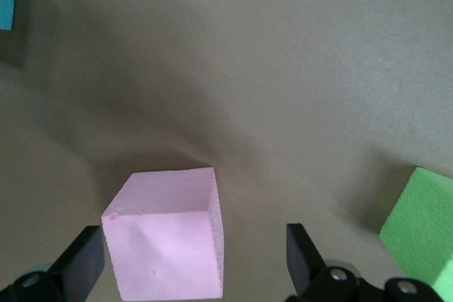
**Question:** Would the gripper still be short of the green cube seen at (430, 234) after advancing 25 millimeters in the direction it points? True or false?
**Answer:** False.

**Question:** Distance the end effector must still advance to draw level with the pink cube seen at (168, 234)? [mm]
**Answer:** 11

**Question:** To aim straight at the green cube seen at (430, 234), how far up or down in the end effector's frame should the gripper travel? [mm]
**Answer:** down by 11

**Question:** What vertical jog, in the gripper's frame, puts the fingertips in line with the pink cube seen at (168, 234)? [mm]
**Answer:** down by 9

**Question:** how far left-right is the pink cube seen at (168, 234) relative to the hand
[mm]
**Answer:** left by 16

